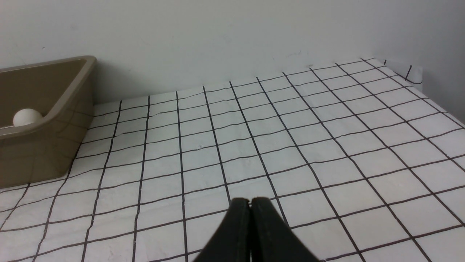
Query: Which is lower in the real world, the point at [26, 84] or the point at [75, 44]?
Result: point at [26, 84]
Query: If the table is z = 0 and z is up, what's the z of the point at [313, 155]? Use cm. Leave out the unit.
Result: 0.0
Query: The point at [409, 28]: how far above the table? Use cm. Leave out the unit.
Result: 4.1
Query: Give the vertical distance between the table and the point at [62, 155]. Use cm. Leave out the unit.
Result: 2.6
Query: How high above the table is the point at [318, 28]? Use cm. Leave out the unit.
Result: 6.8
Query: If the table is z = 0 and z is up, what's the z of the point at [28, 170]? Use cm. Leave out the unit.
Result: 2.3
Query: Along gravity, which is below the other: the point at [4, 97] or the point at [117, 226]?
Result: point at [117, 226]
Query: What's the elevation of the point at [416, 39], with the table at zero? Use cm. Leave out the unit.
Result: 1.9
